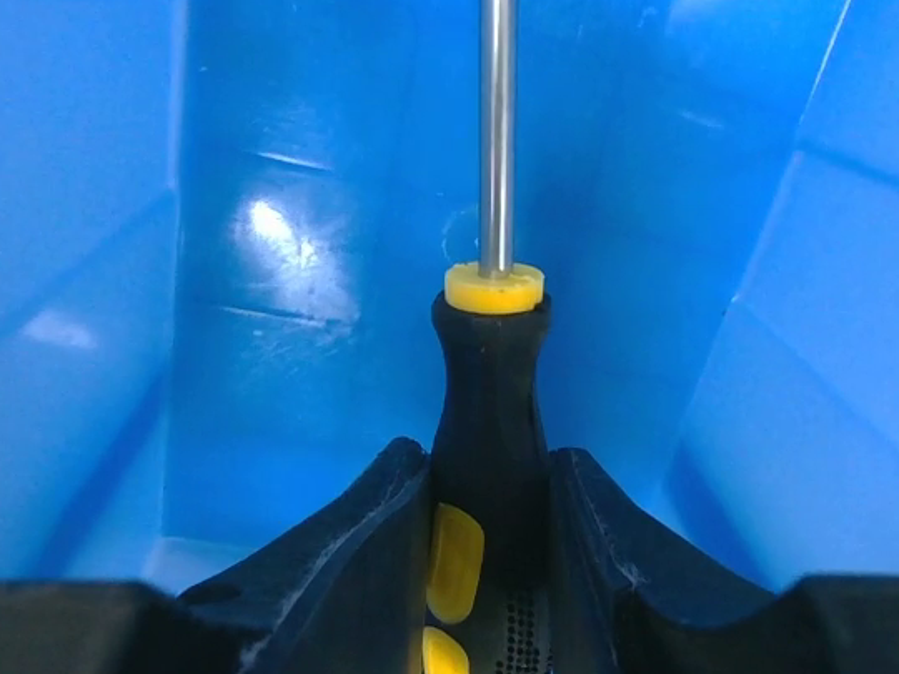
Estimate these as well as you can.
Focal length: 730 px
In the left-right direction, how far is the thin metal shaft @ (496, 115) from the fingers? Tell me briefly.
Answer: My estimate is 0.2 cm right.
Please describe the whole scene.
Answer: A wrist or gripper camera looks down at a smooth, shiny blue surface with sloping sides, like the inside of a bin. A tool with a black and yellow handle and a metal shaft lies between two dark gripper fingers. Bright light reflects off the scuffed blue plastic on the left.
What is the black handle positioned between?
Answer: The black handle is between the two dark gripper fingers.
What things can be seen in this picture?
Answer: A hand tool that looks like a screwdriver, a pair of dark gripper fingers and a blue plastic surface with sloping sides are in view.
